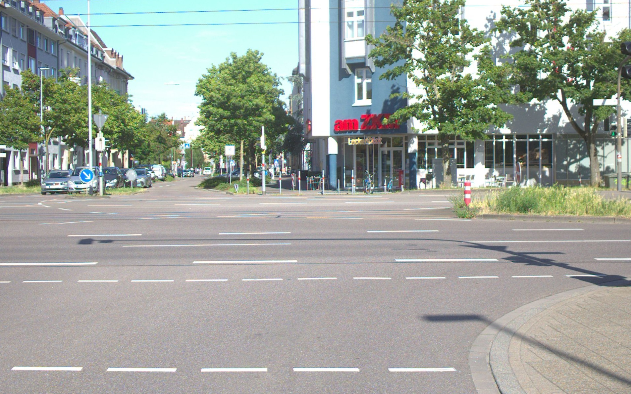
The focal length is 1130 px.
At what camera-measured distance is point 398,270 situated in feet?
51.8

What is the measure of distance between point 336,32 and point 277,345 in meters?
54.0

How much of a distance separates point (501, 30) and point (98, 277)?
46137 mm

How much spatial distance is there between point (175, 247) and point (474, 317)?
9374mm

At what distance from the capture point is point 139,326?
10.8m

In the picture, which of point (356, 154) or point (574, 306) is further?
point (356, 154)

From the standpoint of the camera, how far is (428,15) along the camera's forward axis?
168 ft

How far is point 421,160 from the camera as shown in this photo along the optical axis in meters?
61.1

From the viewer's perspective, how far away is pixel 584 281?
14277 mm

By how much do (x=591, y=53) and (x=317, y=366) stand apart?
4664 centimetres

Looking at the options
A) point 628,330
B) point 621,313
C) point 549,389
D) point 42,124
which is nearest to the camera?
point 549,389

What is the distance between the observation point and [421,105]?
53.2 m

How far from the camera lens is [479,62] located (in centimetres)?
5170

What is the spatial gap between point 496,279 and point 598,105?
43.1 m

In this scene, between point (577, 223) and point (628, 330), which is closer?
point (628, 330)

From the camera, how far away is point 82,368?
28.4ft

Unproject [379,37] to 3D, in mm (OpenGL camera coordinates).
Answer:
(2919, 7265, -52127)

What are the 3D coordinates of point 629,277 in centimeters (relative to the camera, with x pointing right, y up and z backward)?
(406, -104, -1469)

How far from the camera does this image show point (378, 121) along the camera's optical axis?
61.2 meters

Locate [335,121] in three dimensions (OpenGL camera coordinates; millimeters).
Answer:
(1101, 4164, -63070)

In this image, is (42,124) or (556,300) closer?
(556,300)

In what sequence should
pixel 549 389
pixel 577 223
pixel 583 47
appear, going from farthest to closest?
pixel 583 47, pixel 577 223, pixel 549 389

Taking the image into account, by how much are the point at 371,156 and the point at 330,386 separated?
5668cm
